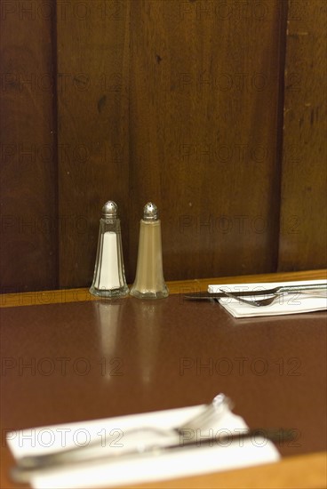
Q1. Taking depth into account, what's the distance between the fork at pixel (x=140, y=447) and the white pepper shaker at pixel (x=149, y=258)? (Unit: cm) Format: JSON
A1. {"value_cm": 33.3}

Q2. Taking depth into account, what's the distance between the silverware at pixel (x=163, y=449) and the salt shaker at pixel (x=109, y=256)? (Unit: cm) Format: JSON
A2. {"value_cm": 34.0}

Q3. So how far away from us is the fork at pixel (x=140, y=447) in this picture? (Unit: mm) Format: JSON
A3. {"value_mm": 890}

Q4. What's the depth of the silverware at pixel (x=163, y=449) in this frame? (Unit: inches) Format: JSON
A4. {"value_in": 35.1}

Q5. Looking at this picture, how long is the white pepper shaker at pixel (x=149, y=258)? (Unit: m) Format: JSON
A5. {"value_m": 0.099}

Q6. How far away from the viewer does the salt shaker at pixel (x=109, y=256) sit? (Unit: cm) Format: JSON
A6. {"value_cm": 119.3}

